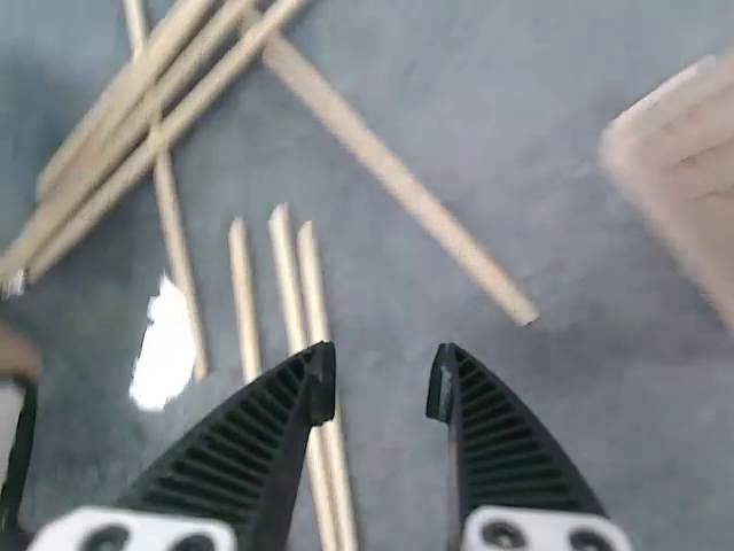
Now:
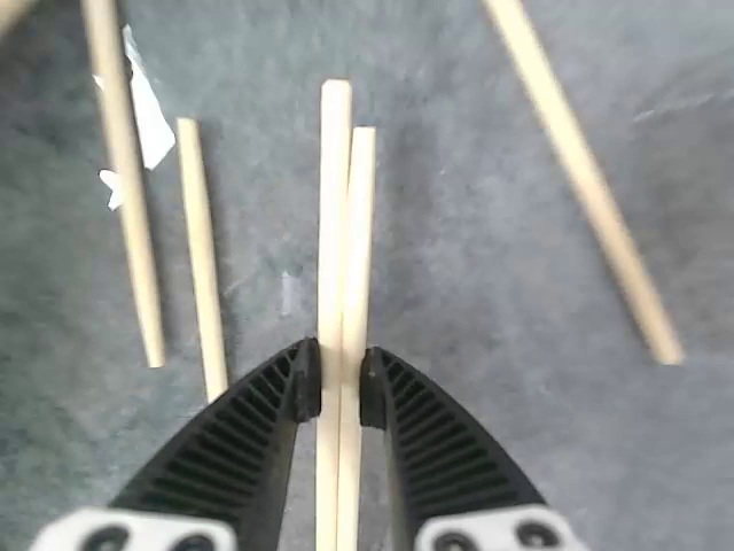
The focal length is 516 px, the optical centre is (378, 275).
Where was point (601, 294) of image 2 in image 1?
[467, 288]
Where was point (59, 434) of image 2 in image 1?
[138, 444]
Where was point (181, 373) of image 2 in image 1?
[218, 385]
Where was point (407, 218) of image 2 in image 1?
[341, 262]
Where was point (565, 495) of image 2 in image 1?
hidden
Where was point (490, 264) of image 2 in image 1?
[395, 281]
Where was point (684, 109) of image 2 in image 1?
[479, 177]
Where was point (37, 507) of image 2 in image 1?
hidden
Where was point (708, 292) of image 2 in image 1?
[531, 276]
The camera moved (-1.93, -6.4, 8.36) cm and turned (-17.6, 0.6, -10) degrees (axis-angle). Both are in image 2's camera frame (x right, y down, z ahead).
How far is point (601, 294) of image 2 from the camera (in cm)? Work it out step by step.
Match in image 1: (467, 288)
Lens distortion: small
Without the rotation = (467, 288) rotated by (17.6, -0.6, 10) degrees = (475, 142)
Shift in y = 142 - 294 = -152 px
Pixels from centre = 142 - 275 = -133 px
Depth = (focal length * move down - pixels from centre * move ahead) / shift = (516 * (-6.4) - (-133) * 8.36) / (-152) = (-3302.4 - (-1111.88)) / (-152) = -2190.52 / (-152) = 14.4 cm
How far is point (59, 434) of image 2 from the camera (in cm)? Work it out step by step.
Match in image 1: (138, 444)
Lens distortion: small
Without the rotation = (138, 444) rotated by (17.6, -0.6, 10) degrees = (129, 238)
Shift in y = 238 - 434 = -196 px
Pixels from centre = 238 - 275 = -37 px
Depth = (focal length * move down - pixels from centre * move ahead) / shift = (516 * (-6.4) - (-37) * 8.36) / (-196) = (-3302.4 - (-309.32)) / (-196) = -2993.08 / (-196) = 15.3 cm
